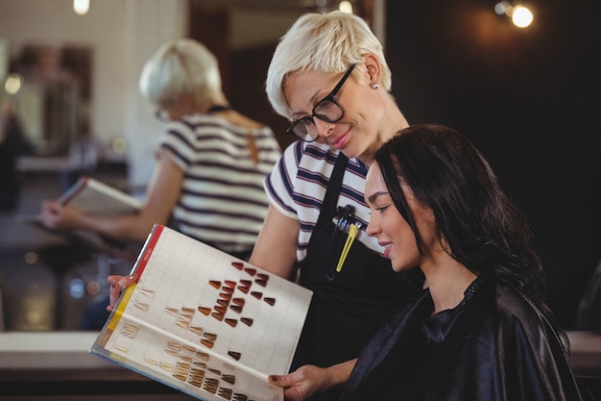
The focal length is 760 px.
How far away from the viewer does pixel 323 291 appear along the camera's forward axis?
1.94m

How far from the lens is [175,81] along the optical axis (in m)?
3.04

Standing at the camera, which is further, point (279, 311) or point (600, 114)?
point (600, 114)

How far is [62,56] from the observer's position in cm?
998

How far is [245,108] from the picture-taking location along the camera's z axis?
6.86 meters

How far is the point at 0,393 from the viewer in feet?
7.62

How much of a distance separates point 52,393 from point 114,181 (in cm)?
578

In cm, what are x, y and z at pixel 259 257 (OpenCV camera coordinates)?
(-11, 15, 196)

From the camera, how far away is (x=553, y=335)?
149 centimetres

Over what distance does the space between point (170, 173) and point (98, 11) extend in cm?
789

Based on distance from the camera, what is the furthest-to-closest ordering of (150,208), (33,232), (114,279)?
(33,232) → (150,208) → (114,279)

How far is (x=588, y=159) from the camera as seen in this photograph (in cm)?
338

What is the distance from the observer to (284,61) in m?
1.79

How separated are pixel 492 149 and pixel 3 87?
807 centimetres

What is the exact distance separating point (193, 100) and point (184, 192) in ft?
1.26

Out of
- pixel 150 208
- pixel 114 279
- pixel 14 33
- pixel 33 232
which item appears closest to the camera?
pixel 114 279

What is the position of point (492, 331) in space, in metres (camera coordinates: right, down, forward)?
(0.38, 0.26, 1.49)

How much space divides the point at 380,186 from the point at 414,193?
0.08 meters

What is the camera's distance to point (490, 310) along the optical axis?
1507 millimetres

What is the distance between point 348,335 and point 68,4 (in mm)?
9153

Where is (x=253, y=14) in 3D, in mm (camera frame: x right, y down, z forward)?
(-476, -1893, 7758)

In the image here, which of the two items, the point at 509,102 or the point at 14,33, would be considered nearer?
the point at 509,102

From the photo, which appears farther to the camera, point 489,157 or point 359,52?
point 489,157
